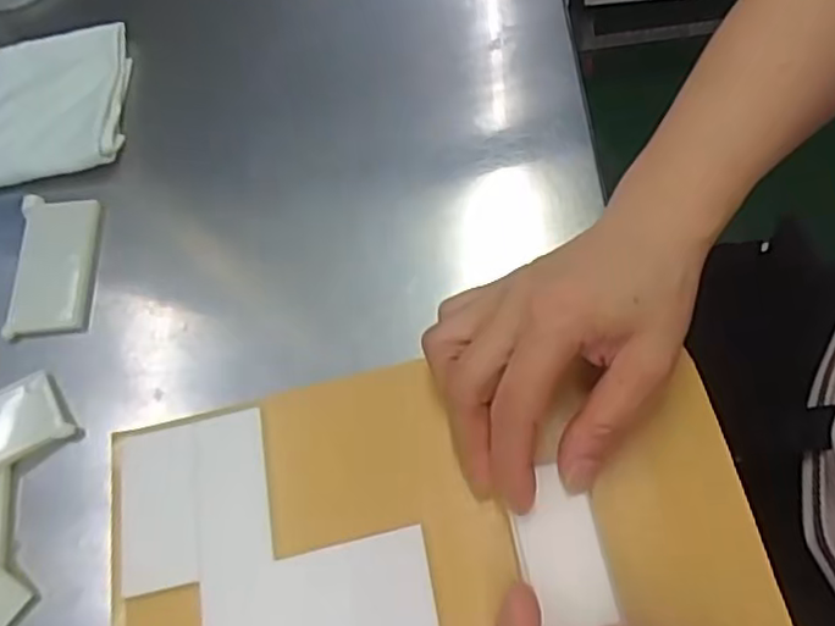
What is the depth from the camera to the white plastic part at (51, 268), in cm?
41.8
